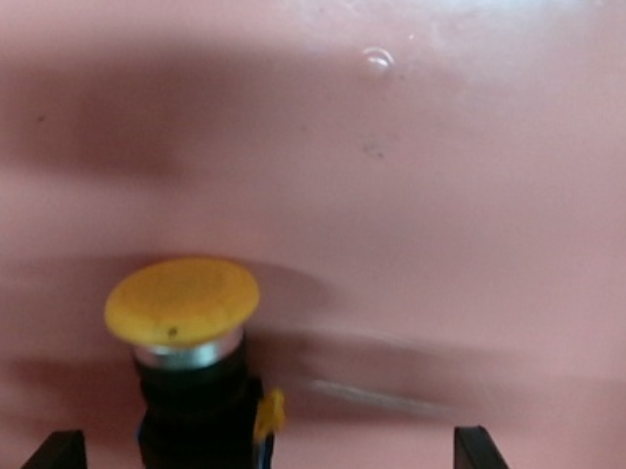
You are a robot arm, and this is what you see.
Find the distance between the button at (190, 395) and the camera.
0.164 m.
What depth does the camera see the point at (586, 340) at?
0.181 m.
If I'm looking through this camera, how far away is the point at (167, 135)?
0.168 m.
